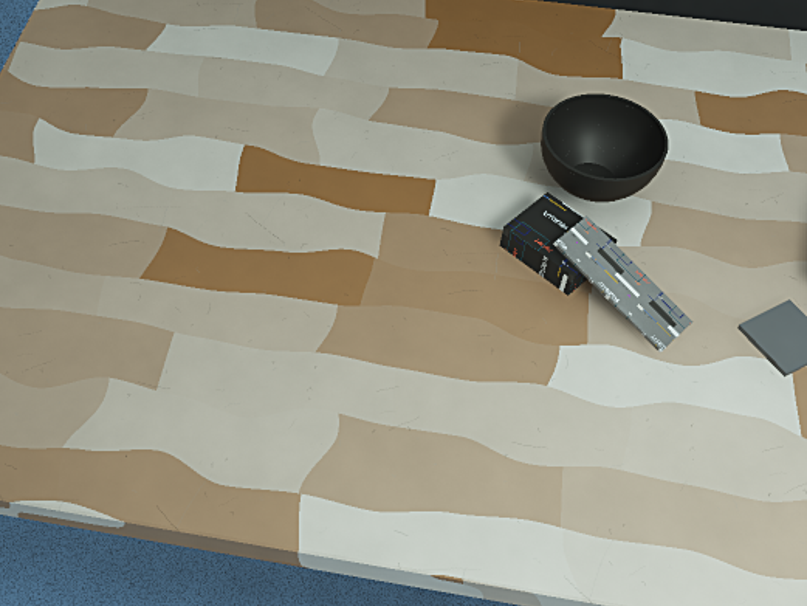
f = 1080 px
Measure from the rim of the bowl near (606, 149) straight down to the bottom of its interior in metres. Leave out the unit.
0.058
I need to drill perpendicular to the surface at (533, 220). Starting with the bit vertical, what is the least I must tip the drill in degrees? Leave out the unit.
0
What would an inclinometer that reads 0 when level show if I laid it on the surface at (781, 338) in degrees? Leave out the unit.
0
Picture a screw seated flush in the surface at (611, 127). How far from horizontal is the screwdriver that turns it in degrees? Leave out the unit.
27
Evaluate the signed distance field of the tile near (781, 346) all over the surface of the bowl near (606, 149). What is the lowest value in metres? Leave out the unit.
0.150
